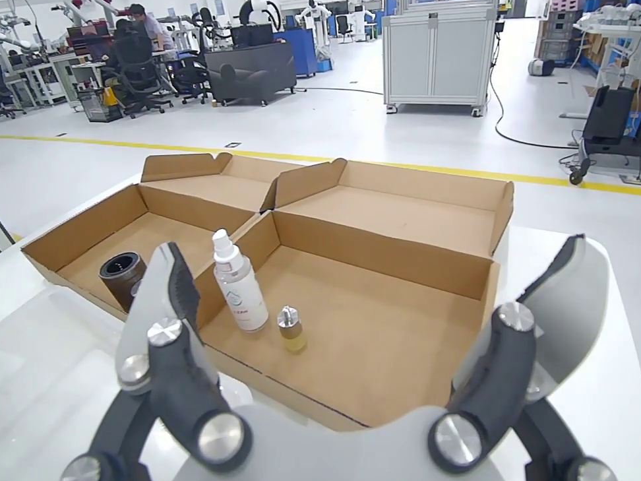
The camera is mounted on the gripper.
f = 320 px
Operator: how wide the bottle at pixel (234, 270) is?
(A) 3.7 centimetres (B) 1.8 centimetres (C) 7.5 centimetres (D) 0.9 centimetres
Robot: (A)
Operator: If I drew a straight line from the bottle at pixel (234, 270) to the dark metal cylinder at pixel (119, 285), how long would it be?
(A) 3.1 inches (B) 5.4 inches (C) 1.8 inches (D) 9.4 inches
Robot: (B)
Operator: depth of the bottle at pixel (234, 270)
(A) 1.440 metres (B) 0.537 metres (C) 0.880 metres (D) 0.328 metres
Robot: (D)
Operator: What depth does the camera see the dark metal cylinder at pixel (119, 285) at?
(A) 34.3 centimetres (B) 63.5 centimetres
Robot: (A)
